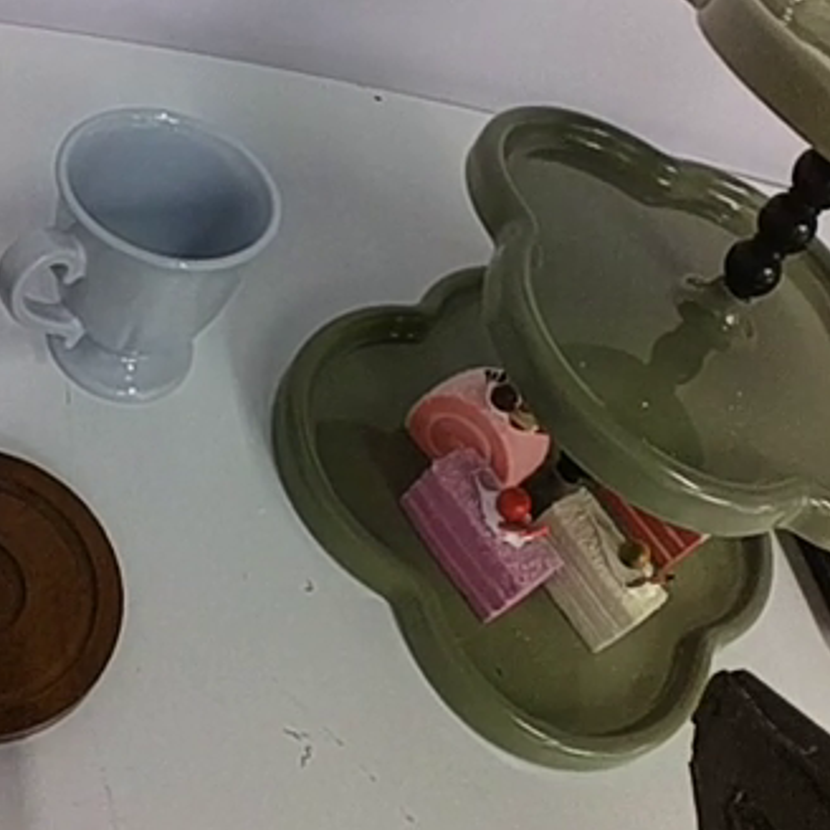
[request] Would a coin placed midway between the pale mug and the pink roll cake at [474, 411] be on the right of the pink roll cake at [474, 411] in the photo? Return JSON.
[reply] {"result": "no"}
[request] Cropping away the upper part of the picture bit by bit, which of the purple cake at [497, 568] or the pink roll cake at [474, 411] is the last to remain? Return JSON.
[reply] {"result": "the purple cake"}
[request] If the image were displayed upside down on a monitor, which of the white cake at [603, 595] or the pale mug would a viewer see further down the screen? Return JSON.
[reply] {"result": "the pale mug"}
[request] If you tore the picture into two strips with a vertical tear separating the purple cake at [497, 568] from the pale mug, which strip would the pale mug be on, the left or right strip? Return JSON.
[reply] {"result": "left"}
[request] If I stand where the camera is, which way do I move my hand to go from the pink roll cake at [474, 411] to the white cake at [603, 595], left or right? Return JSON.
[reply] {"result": "right"}
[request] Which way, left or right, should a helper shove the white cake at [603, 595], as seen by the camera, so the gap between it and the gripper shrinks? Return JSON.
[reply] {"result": "left"}
